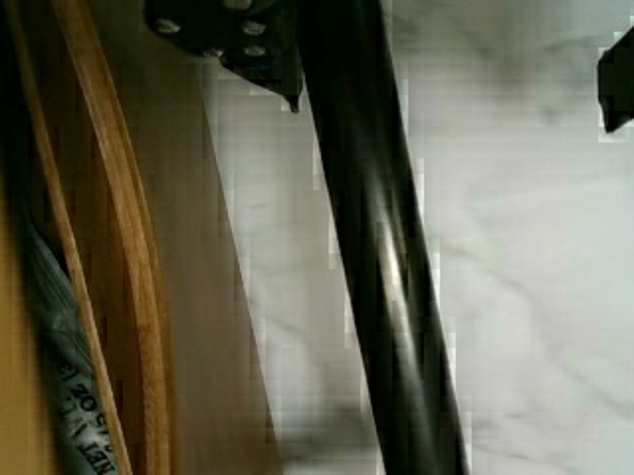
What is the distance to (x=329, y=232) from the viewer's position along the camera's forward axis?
0.752 ft

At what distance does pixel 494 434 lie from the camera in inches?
9.19

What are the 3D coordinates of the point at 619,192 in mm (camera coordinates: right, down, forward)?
(110, -16, 220)

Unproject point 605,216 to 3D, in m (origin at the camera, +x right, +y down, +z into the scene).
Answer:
(0.105, -0.008, 0.221)

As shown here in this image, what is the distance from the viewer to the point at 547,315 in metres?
0.227

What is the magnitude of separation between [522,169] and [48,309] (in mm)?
168

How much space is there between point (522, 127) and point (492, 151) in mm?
13

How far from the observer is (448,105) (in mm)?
221

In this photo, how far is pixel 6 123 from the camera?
0.362 feet

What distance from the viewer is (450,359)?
23.1 centimetres

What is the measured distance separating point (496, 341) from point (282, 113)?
0.117m

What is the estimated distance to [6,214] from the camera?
106 millimetres

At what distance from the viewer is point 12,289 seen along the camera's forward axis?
0.347 ft

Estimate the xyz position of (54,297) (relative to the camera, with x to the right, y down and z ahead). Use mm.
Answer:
(-50, 12, 119)

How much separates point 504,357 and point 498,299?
22 mm

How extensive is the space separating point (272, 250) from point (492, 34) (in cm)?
11.2

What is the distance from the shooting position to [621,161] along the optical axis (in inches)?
8.61

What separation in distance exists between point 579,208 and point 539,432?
0.086 meters
